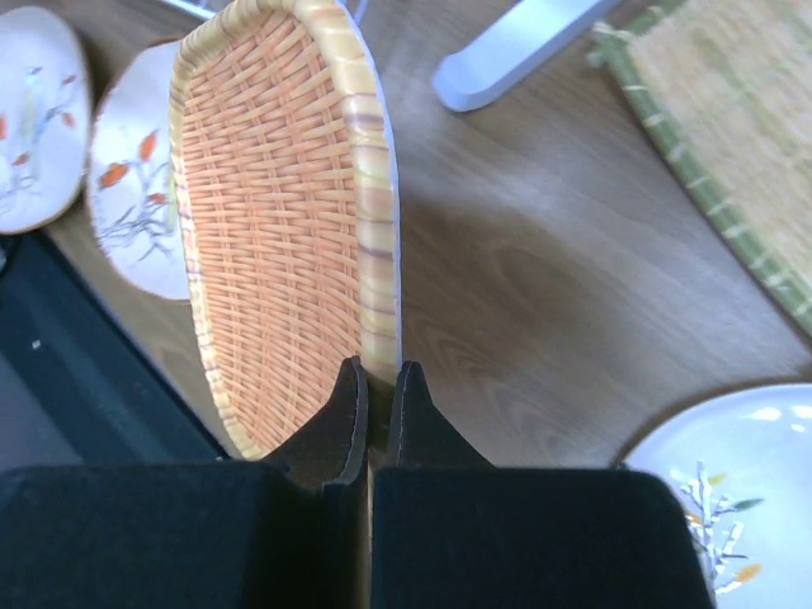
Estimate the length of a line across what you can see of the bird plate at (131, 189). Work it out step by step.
True span ~ 17.6 cm
Edges: (131, 64), (139, 287)
Span in pixels = sqrt((139 - 131)**2 + (287 - 64)**2) = 223 px
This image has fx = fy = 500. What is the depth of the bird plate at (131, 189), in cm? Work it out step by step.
Distance from the camera = focal length * true span / span in pixels = 500 * 17.6 / 223 = 39.5 cm
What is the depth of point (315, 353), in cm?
19.9
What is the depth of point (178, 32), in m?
0.40
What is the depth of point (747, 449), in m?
0.25
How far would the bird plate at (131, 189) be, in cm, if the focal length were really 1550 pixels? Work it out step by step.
Distance from the camera = focal length * true span / span in pixels = 1550 * 17.6 / 223 = 122.3 cm
